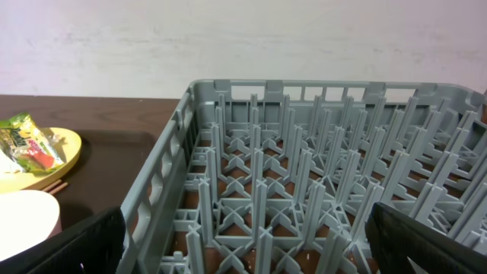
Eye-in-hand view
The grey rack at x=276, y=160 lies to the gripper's right.
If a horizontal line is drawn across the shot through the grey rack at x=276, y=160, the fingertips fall below it.
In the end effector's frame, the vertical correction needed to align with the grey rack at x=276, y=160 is 115 mm down.
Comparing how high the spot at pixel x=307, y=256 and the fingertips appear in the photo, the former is lower.
